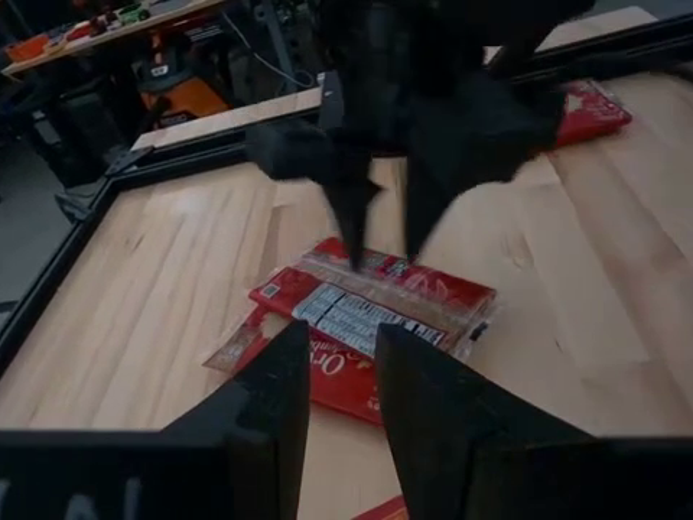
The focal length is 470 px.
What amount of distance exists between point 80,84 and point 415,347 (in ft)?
10.700

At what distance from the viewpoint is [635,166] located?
1.417ft

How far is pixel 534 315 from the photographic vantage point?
1.106 ft

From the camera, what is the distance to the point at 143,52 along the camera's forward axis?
2.716 metres

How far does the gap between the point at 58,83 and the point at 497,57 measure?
10.206ft

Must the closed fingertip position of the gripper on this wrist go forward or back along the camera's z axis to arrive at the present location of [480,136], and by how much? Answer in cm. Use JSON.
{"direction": "forward", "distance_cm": 11.7}

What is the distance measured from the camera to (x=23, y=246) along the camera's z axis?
244.1 cm

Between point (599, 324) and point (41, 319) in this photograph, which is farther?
point (41, 319)

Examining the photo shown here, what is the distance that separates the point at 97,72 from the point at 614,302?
315.7cm

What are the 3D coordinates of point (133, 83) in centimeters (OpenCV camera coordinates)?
(-132.4, -109.9, 279.5)

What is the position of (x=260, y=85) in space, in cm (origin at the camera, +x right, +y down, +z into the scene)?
(-58.3, -116.9, 310.9)

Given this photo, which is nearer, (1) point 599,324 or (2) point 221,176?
(1) point 599,324

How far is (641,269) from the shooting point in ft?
1.141

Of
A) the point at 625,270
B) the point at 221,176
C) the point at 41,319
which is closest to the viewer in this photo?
the point at 625,270

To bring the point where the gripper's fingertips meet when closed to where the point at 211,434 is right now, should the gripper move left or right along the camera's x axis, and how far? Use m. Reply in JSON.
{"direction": "left", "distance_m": 0.018}

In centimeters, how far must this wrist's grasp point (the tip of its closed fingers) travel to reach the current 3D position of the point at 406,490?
3.4

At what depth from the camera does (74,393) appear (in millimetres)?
373

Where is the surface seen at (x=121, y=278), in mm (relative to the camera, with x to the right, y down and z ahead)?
(-244, 20, 487)

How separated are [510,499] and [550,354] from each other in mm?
285

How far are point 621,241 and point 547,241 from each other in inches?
1.98

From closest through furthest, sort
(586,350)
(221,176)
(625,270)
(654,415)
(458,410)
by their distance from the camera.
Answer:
(458,410) < (654,415) < (586,350) < (625,270) < (221,176)

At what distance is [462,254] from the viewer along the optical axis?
39.8 centimetres

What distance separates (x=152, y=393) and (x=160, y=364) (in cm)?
2.8

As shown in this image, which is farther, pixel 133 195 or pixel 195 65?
pixel 195 65

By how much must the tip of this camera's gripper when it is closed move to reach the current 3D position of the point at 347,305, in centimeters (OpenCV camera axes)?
(-0.1, 1.4, 24.1)

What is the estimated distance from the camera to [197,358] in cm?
37.5

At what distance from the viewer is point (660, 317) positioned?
0.316 metres
